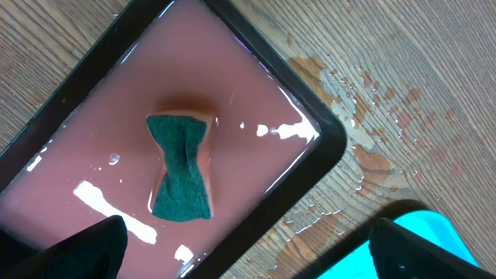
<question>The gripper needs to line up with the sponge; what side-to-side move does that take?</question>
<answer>Approximately 51 millimeters left.</answer>
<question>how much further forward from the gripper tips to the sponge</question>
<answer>The sponge: 105 millimeters.</answer>
